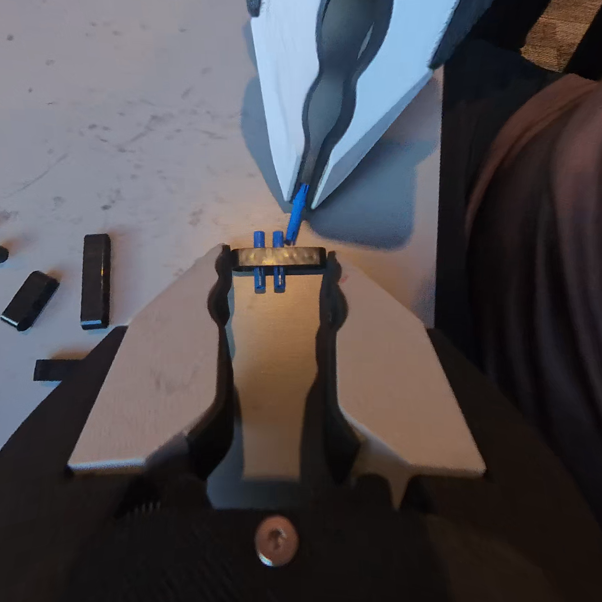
what is distance of point (388, 422) to the camera
Answer: 7.2 centimetres
Of point (539, 407) and point (432, 320), which is a longer way from the camera?
Answer: Point (539, 407)
I want to know how far point (191, 369) is from the camera.
Answer: 8.0 centimetres
How far would I have to move to get from point (539, 407) to point (448, 246) in a straight line?
Answer: 10.8 centimetres
How far does point (273, 176) lie from the point of view of this shot?
Answer: 16.1 centimetres
20 centimetres: is point (448, 246) farther than that from the camera? Return a boolean.
Answer: True
